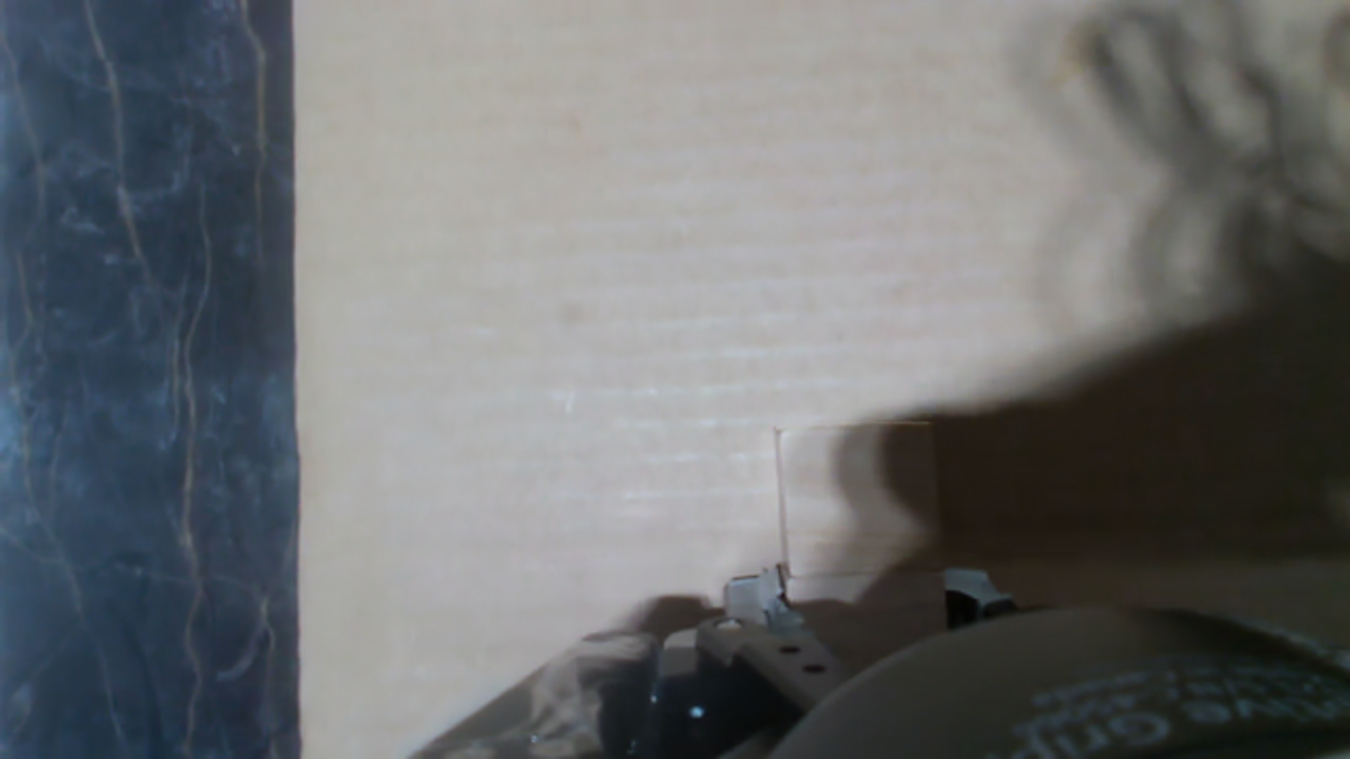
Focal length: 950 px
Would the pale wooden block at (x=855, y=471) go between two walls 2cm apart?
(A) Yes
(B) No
(B) No
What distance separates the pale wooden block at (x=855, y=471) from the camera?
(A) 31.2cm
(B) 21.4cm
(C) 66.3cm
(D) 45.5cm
(B) 21.4cm
